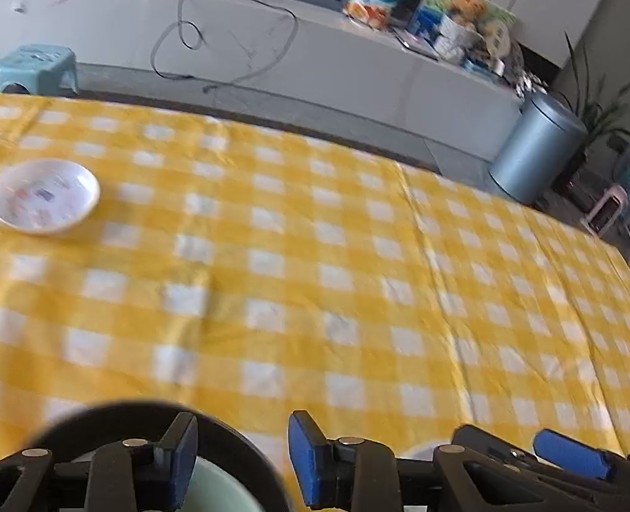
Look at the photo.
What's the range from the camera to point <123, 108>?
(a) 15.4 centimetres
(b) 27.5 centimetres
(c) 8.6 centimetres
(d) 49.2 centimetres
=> d
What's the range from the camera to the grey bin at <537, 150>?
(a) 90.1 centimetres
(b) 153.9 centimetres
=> b
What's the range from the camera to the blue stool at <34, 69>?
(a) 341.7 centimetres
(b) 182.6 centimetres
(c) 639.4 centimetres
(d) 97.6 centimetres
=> d
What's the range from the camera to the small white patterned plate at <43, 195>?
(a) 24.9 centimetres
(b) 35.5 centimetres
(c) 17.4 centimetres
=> b
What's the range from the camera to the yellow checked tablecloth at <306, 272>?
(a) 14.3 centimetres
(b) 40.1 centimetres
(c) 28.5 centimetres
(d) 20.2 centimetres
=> b
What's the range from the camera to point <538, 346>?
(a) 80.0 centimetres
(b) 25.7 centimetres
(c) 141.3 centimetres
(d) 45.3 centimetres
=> d
